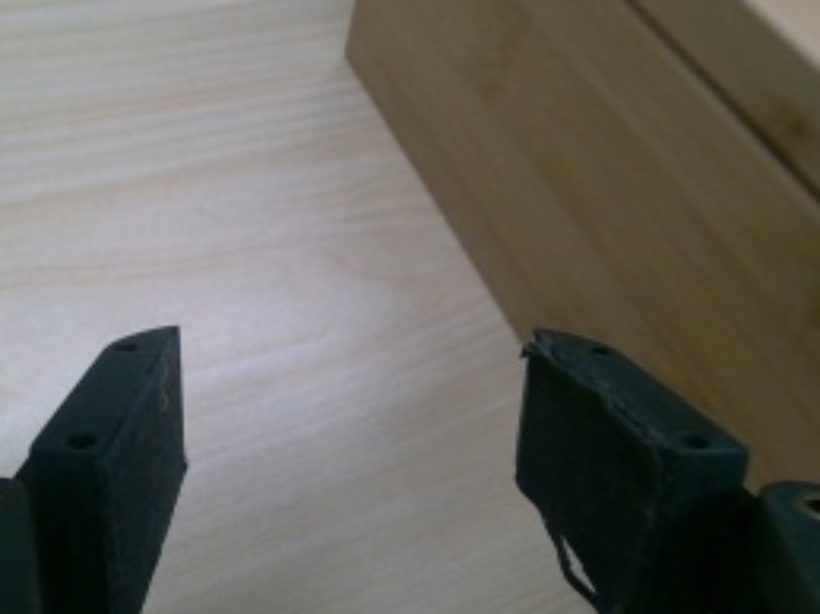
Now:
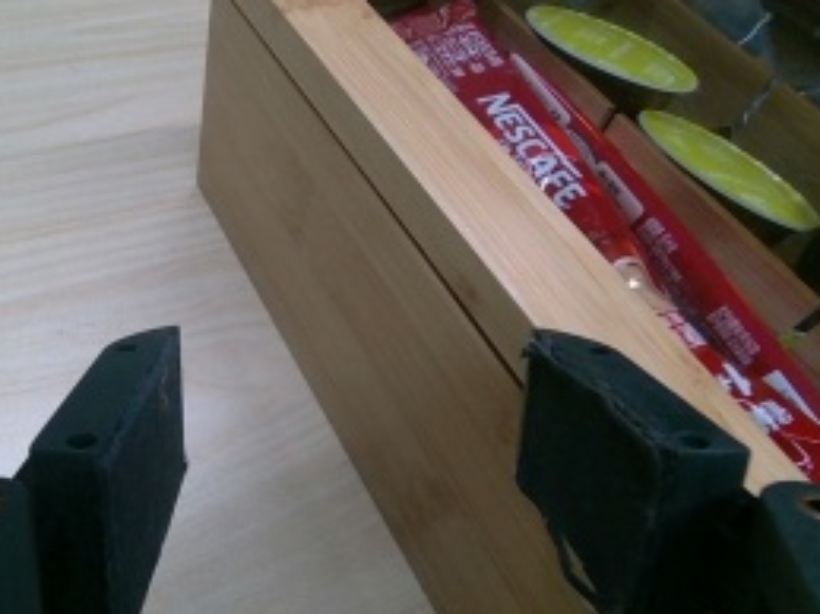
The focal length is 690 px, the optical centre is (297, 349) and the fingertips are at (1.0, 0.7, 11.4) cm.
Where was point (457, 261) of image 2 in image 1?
[780, 86]
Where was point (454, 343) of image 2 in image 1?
[749, 198]
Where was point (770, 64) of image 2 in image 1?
out of view
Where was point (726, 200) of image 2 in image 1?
out of view
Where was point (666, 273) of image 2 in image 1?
out of view
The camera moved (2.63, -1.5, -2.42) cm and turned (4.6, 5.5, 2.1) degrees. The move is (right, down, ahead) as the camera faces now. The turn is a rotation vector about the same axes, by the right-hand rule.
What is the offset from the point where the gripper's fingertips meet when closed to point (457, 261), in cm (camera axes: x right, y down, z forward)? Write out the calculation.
In image 1: (780, 86)
Lens distortion: small
Corrected for the turn = (780, 86) rotated by (-4.6, -5.5, -2.1) degrees = (668, 146)
Shift in x = 668 − 457 = 211 px
Pixels from centre = 668 − 297 = 371 px
Depth = (focal length × move right − pixels from centre × move ahead) ÷ shift = (690 × 2.63 − 371 × (-2.42)) ÷ 211 = (1814.7 − (-897.82)) ÷ 211 = 2712.52 ÷ 211 = 12.9 cm
Right of the camera = (x − centre x) × depth ÷ focal length = (457 − 297) × 12.9 ÷ 690 = 3.0 cm
Down from the camera = (y − centre y) × depth ÷ focal length = (261 − 349) × 12.9 ÷ 690 = -1.6 cm
Offset = (right, down, depth) − fingertips = (3.0, -1.6, 12.9) − (1.0, 0.7, 11.4) = (2.0, -2.3, 1.5) cm
Would the fingertips close on that exact spot? no
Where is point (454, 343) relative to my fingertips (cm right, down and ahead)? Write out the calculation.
In image 1: (749, 198)
Lens distortion: small
Corrected for the turn = (749, 198) rotated by (-4.6, -5.5, -2.1) degrees = (650, 248)
Shift in x = 650 − 454 = 196 px
Pixels from centre = 650 − 297 = 353 px
Depth = (focal length × move right − pixels from centre × move ahead) ÷ shift = (690 × 2.63 − 353 × (-2.42)) ÷ 196 = (1814.7 − (-854.26)) ÷ 196 = 2668.96 ÷ 196 = 13.6 cm
Right of the camera = (x − centre x) × depth ÷ focal length = (454 − 297) × 13.6 ÷ 690 = 3.1 cm
Down from the camera = (y − centre y) × depth ÷ focal length = (343 − 349) × 13.6 ÷ 690 = -0.1 cm
Offset = (right, down, depth) − fingertips = (3.1, -0.1, 13.6) − (1.0, 0.7, 11.4) = (2.1, -0.8, 2.2) cm
Would the fingertips close on that exact spot? no
